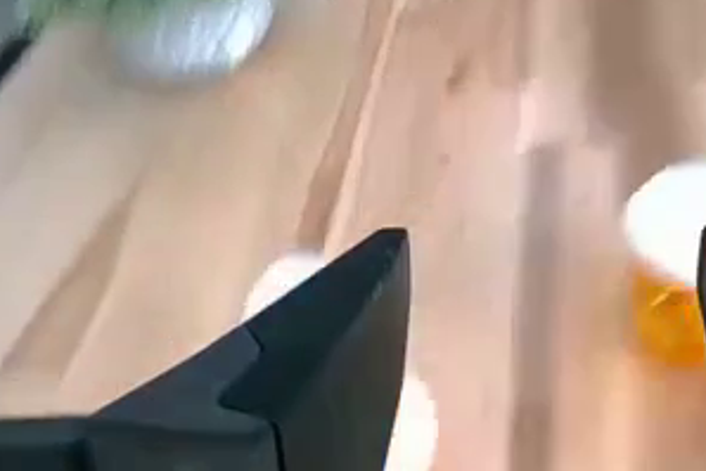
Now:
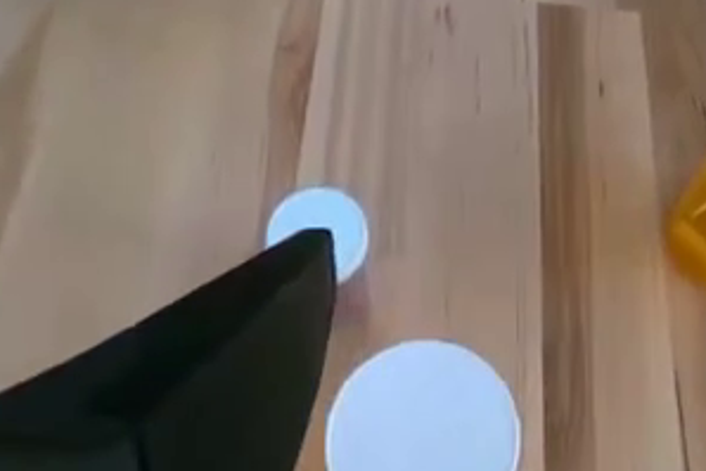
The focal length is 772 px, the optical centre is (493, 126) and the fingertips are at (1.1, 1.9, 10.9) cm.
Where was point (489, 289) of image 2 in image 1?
[462, 374]
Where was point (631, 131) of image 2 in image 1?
[600, 241]
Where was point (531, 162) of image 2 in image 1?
[510, 269]
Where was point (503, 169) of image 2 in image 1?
[484, 276]
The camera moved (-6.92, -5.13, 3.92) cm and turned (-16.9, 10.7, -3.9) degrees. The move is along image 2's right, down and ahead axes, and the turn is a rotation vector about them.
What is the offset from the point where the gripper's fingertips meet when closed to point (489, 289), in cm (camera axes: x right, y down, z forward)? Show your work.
Match in image 1: (462, 374)
Lens distortion: small
Corrected for the turn = (462, 374) rotated by (16.9, -10.7, 3.9) degrees = (310, 134)
Disparity in x = 310 - 489 = -179 px
Pixels from centre = 310 - 493 = -183 px
Depth = (focal length * move right - pixels from centre * move ahead) / disparity = (772 * (-6.92) - (-183) * 3.92) / (-179) = (-5342.24 - (-717.36)) / (-179) = -4624.88 / (-179) = 25.8 cm
Right of the camera = (x - centre x) * depth / focal length = (489 - 493) * 25.8 / 772 = -0.1 cm
Down from the camera = (y - centre y) * depth / focal length = (289 - 126) * 25.8 / 772 = 5.4 cm
Offset = (right, down, depth) - fingertips = (-0.1, 5.4, 25.8) - (1.1, 1.9, 10.9) = (-1.2, 3.5, 14.9) cm
Is that point where the fingertips would close? no
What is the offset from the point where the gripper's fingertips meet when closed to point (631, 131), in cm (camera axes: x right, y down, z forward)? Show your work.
Match in image 1: (600, 241)
Lens distortion: small
Corrected for the turn = (600, 241) rotated by (16.9, -10.7, 3.9) degrees = (454, 13)
Disparity in x = 454 - 631 = -177 px
Pixels from centre = 454 - 493 = -39 px
Depth = (focal length * move right - pixels from centre * move ahead) / disparity = (772 * (-6.92) - (-39) * 3.92) / (-177) = (-5342.24 - (-152.88)) / (-177) = -5189.36 / (-177) = 29.3 cm
Right of the camera = (x - centre x) * depth / focal length = (631 - 493) * 29.3 / 772 = 5.2 cm
Down from the camera = (y - centre y) * depth / focal length = (131 - 126) * 29.3 / 772 = 0.2 cm
Offset = (right, down, depth) - fingertips = (5.2, 0.2, 29.3) - (1.1, 1.9, 10.9) = (4.1, -1.7, 18.4) cm
Is that point where the fingertips would close? no
